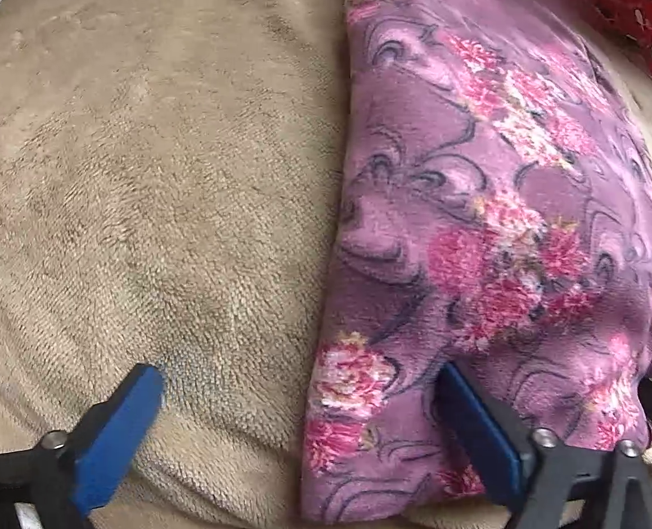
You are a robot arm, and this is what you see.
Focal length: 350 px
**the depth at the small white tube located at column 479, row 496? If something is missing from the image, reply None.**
None

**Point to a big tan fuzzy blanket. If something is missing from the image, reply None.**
column 118, row 169

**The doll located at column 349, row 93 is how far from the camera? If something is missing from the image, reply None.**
None

